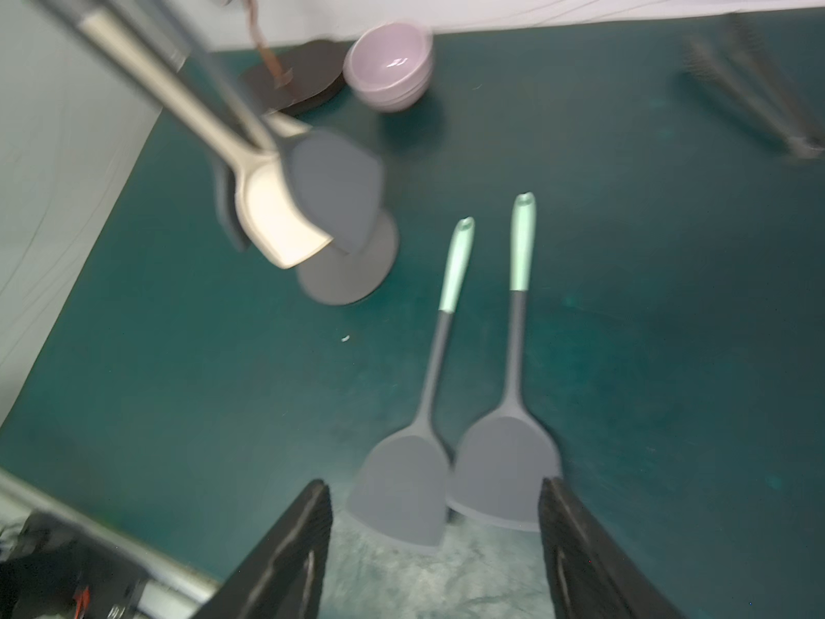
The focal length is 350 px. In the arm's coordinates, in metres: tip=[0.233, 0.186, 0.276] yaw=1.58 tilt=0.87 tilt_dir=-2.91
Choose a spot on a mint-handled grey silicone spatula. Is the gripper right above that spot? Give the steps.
Mint-handled grey silicone spatula: pixel (506, 454)
Where the gripper would land: (496, 465)
Gap right in the picture: about 0.009 m
Gap up in the picture: about 0.008 m
Picture right, in the arm's axes = (cos(yaw), sin(yaw)) = (cos(1.58), sin(1.58)) = (-0.009, 1.000)
Picture up, in the arm's axes = (-sin(yaw), cos(yaw)) = (-1.000, -0.009)
Move = gap right * picture right + gap up * picture up = 0.009 * (-0.009, 1.000) + 0.008 * (-1.000, -0.009) = (-0.008, 0.009) m
Goal = tip + move = (0.233, 0.186) + (-0.008, 0.009) = (0.225, 0.195) m
Distance to move = sqrt((-0.008)^2 + 0.009^2) = 0.012 m
Lined up (within 0.02 m)? 0.012 < 0.02, so yes
